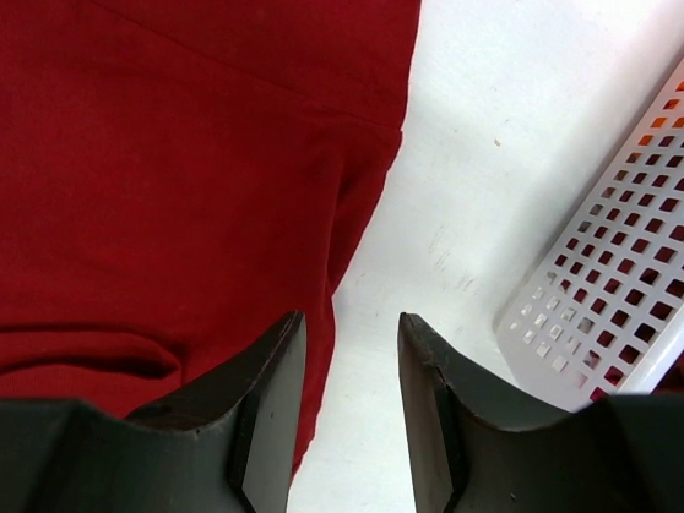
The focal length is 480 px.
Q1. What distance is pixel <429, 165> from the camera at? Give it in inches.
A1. roughly 8.9 inches

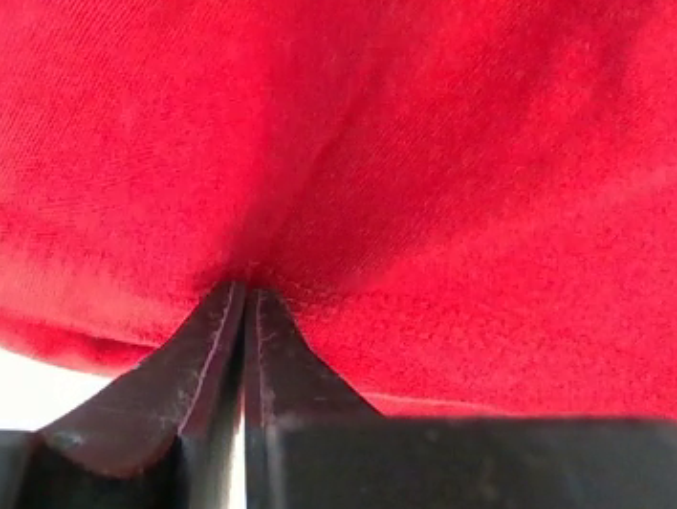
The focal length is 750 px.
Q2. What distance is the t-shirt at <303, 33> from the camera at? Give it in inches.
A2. roughly 4.4 inches

